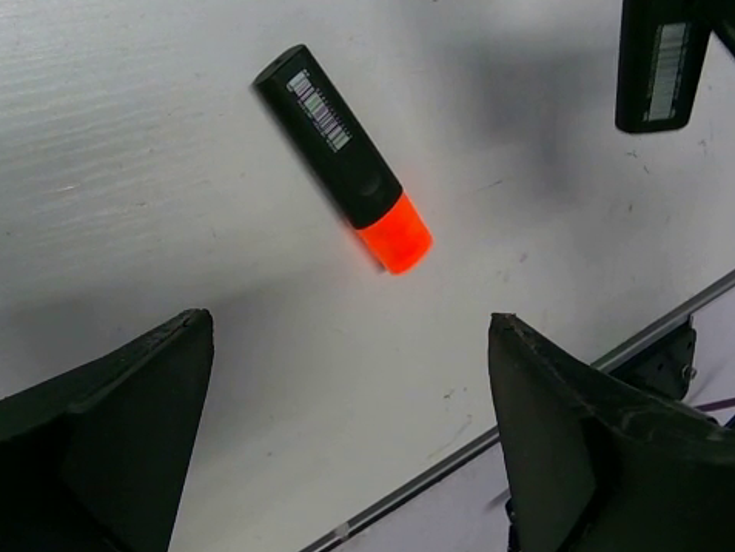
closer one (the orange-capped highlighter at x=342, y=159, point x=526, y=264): The orange-capped highlighter at x=342, y=159.
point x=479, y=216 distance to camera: 30.7cm.
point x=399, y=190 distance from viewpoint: 25.3cm.
